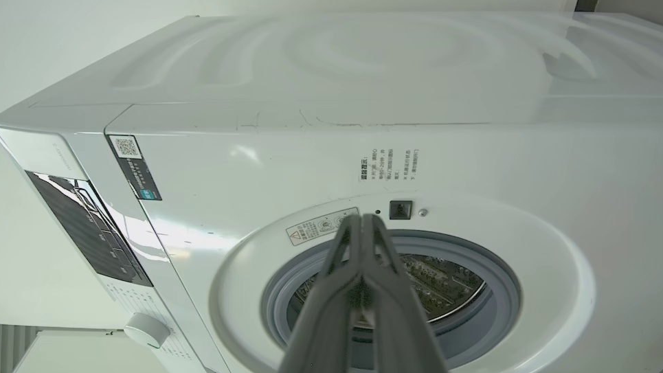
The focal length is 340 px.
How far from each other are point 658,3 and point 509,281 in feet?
1.89

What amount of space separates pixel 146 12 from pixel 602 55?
2.718 feet

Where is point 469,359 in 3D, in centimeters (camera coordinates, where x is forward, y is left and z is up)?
(49.8, -21.4, -27.0)

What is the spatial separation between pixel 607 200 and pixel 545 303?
18.5cm

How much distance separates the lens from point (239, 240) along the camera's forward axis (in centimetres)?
34.0

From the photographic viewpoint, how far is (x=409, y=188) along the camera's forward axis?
0.29 m

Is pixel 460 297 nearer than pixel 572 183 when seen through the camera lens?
No

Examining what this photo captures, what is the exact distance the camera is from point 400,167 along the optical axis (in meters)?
0.28

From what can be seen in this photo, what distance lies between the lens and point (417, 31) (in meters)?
0.52

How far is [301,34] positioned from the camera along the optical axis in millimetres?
510

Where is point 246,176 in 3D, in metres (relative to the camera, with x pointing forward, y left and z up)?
(0.293, 0.072, 0.009)

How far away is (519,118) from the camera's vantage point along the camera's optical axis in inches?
10.08

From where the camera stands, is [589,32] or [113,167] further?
[589,32]

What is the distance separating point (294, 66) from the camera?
0.39 metres

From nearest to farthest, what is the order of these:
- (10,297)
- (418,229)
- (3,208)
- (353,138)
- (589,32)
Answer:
(353,138) < (418,229) < (589,32) < (3,208) < (10,297)

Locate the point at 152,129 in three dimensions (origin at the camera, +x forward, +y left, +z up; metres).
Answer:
(0.277, 0.139, 0.044)

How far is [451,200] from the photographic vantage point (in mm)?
315

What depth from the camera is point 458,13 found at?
2.200 feet

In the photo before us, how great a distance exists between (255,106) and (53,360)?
1.65 metres

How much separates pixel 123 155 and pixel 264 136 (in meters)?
0.12

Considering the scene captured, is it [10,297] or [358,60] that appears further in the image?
[10,297]

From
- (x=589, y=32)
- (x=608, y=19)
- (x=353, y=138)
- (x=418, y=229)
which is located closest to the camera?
(x=353, y=138)

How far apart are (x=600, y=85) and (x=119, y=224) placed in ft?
1.59
